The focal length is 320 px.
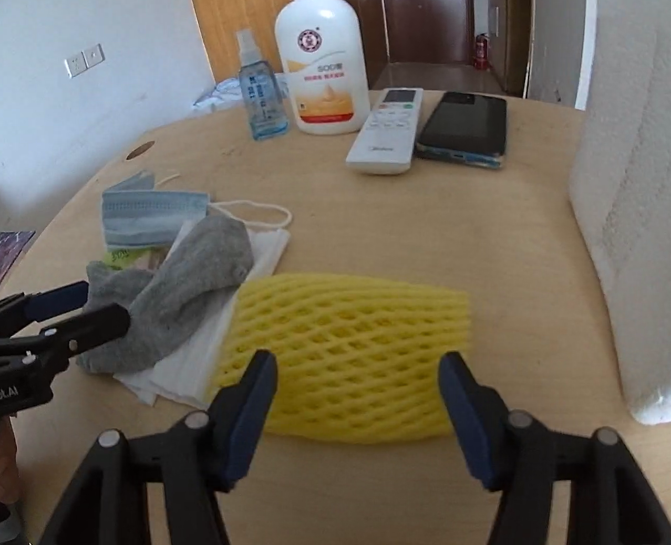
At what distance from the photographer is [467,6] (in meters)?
2.436

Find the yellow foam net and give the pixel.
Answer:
[351, 352]

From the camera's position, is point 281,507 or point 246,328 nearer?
point 281,507

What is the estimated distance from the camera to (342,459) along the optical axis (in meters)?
0.115

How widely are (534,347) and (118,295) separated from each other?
0.235m

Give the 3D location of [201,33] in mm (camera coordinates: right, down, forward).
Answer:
(-749, -1279, 1270)

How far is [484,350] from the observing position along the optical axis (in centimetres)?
13.4

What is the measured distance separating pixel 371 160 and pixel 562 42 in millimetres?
1673

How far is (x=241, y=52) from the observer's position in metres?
0.269

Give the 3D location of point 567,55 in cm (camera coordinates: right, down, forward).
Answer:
(107.3, -104.0, 95.4)

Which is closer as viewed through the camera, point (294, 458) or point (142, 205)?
point (294, 458)

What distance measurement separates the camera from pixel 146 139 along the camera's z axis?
47.8 cm

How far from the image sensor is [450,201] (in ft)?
0.679

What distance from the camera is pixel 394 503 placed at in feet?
0.323

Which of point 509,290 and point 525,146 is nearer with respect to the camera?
point 509,290

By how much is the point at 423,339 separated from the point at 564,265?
0.107 m

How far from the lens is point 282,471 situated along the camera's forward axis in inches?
4.50

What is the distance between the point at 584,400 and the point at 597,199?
4.51 inches
